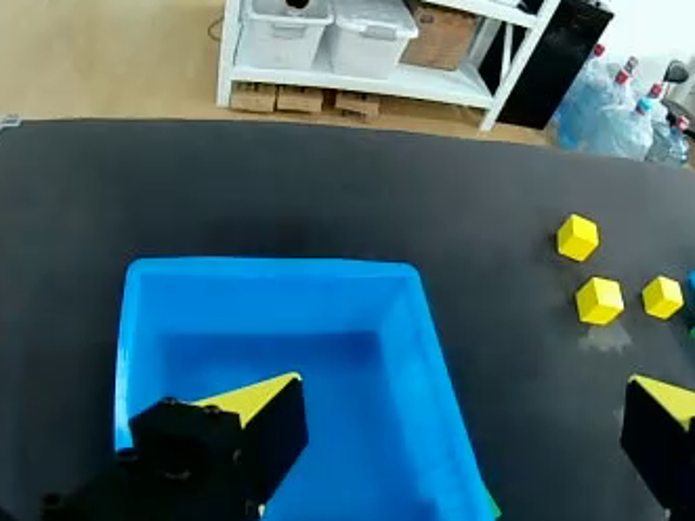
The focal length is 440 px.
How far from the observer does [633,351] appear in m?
0.340

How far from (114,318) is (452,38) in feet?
5.497

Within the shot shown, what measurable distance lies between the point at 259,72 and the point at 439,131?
0.760 metres

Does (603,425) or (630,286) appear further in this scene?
(630,286)

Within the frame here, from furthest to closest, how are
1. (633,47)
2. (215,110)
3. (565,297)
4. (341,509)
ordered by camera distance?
(633,47)
(215,110)
(565,297)
(341,509)

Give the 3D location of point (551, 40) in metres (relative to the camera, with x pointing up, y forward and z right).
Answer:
(0.894, 1.490, 0.787)

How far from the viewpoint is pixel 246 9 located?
1.272 meters

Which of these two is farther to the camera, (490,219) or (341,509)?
(490,219)

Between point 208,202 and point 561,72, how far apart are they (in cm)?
180.6

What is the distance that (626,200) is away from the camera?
485 millimetres

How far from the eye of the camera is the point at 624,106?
1522mm

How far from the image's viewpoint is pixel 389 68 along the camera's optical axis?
1.514 meters

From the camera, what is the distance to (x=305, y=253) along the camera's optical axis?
0.344 metres

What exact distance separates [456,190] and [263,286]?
24.5 centimetres

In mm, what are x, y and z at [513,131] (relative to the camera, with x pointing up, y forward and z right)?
(589, 1844, 739)

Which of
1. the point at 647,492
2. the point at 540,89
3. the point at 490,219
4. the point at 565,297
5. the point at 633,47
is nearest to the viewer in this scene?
the point at 647,492

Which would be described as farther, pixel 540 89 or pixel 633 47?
pixel 633 47

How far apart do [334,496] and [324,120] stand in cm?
150.9

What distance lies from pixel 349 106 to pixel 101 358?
59.03 inches

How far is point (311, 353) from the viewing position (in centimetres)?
29.3

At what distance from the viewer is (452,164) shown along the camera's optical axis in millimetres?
445

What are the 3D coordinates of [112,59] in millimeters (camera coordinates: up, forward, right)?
(779, 1543, -1049)

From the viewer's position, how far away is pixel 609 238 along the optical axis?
431 mm
